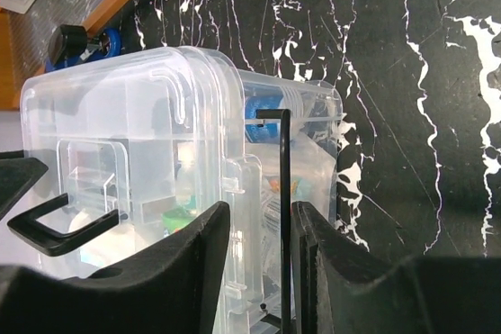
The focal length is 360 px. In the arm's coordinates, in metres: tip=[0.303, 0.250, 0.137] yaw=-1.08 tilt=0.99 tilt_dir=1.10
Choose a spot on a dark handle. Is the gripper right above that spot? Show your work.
Dark handle: pixel (55, 243)
Going straight down, the gripper lands at: (257, 207)
Error right in the image ≈ -0.119 m
Error up in the image ≈ -0.033 m
Image right, in the arm's axes = (cos(yaw), sin(yaw)) = (cos(-1.08), sin(-1.08)) = (0.471, -0.882)
Image up, in the arm's axes = (-sin(yaw), cos(yaw)) = (0.882, 0.471)
Move = error right × image right + error up × image up = -0.119 × (0.471, -0.882) + (-0.033) × (0.882, 0.471) = (-0.085, 0.089) m
Goal = tip + move = (0.303, 0.250) + (-0.085, 0.089) = (0.218, 0.339) m
Length of the move = √((-0.085)² + 0.089²) = 0.123 m
Lined up (within 0.02 m)? 0.123 ≥ 0.02, so no
